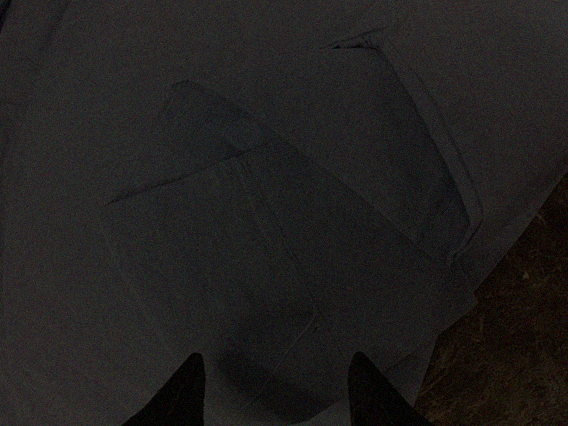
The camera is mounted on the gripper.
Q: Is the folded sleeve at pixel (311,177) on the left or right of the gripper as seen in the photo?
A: Should be right.
